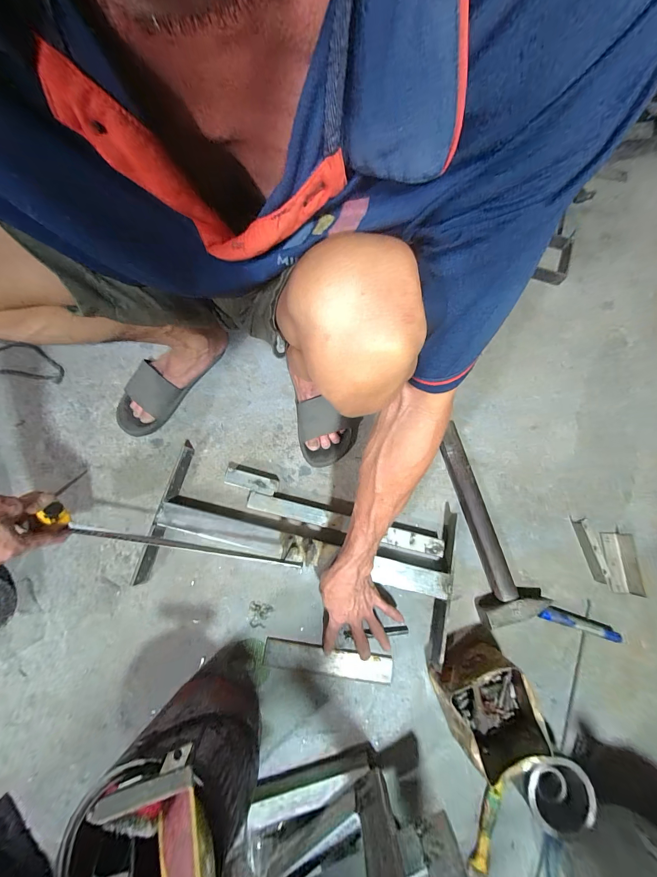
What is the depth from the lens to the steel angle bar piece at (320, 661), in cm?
50.6
